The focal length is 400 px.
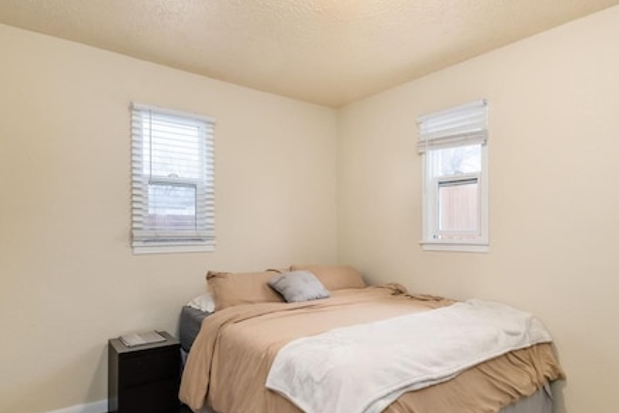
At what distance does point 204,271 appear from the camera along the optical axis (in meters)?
3.42

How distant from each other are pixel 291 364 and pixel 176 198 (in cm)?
197

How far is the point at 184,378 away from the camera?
2.61m

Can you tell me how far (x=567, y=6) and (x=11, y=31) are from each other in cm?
341

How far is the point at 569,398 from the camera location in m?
2.29

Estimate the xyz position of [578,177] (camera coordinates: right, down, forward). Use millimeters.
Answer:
(1667, -177, 2347)

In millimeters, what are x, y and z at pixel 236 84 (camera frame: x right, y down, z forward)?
(-623, -1060, 3737)

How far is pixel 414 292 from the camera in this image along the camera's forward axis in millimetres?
3350

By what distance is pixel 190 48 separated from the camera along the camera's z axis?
3.05 metres

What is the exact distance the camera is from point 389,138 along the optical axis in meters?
3.71

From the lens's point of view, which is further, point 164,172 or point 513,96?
point 164,172

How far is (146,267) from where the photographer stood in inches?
125

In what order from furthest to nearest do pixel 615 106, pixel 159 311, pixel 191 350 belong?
1. pixel 159 311
2. pixel 191 350
3. pixel 615 106

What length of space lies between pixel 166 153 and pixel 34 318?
143 centimetres

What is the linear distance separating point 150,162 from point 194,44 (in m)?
0.93

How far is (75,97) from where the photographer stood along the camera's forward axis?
9.88 feet

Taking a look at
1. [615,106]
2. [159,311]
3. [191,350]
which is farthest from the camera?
[159,311]

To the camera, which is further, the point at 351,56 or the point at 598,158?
the point at 351,56

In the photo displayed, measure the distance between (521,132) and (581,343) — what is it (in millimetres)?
1415

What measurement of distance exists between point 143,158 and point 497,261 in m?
2.74

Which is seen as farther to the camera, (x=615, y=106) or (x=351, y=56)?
(x=351, y=56)

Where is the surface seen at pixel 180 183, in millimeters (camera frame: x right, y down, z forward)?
(-1015, -173, 3373)

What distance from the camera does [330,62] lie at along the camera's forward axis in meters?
3.19
